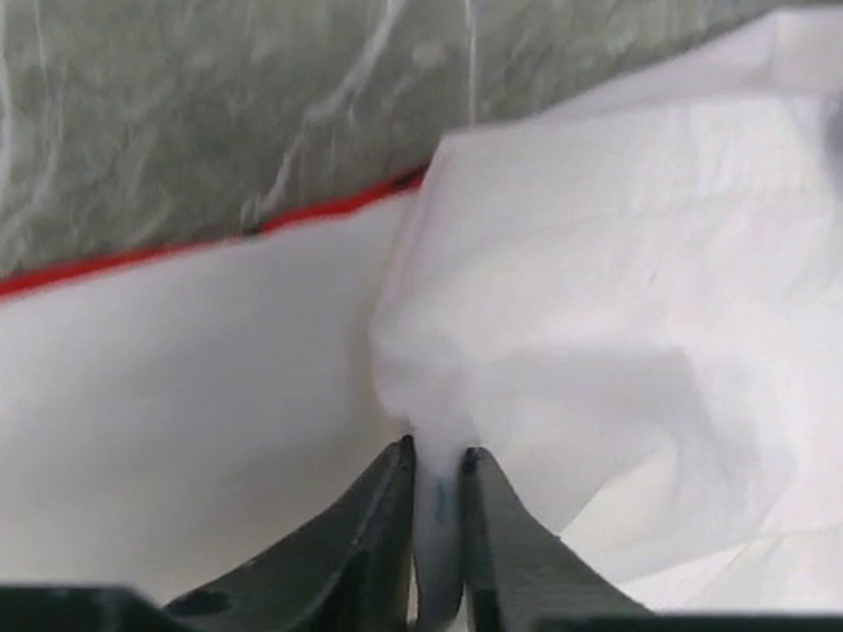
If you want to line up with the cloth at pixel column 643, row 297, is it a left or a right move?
right

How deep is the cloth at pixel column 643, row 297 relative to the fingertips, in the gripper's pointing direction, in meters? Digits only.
0.060

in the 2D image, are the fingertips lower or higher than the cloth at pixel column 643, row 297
lower

